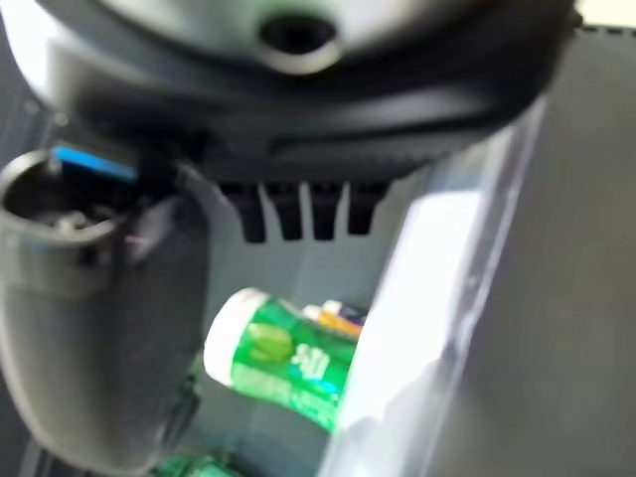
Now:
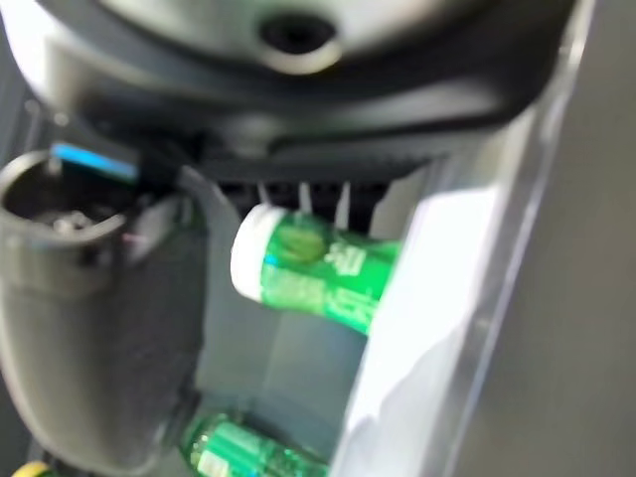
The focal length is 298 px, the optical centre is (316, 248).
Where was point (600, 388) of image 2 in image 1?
[575, 453]
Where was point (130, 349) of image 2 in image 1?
on the gripper
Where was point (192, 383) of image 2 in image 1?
on the gripper
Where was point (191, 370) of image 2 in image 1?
on the gripper
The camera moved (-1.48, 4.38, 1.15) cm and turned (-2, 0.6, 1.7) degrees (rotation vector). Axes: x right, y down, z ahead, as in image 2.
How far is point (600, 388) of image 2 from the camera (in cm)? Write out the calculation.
Same point in image 1: (575, 453)
Lens distortion: too large to triangulate
Depth ≈ 25.2 cm
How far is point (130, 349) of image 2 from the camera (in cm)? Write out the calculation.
Same point in image 1: it moves with the camera, so can't triangulate
Depth ≈ 7.7 cm
